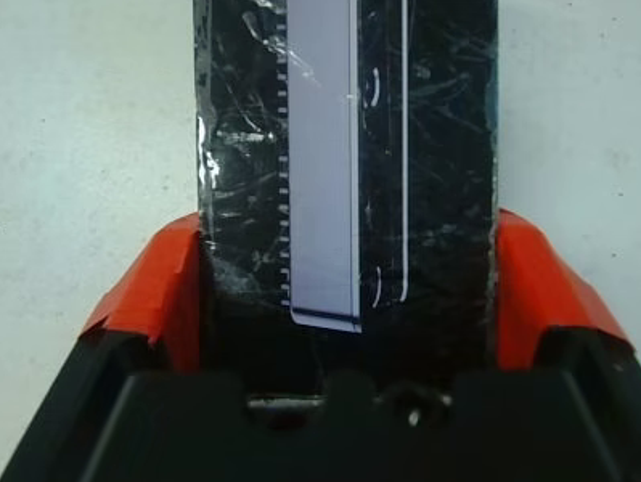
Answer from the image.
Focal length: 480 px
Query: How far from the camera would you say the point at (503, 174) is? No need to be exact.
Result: ~14 centimeters.
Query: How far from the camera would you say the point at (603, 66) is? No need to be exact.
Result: ~15 centimeters.
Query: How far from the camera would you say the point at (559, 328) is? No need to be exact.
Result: ~8 centimeters.
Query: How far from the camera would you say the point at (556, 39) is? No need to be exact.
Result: ~16 centimeters.
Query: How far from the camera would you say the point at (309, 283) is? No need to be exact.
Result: ~10 centimeters.
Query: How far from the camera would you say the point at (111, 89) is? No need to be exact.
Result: ~14 centimeters.
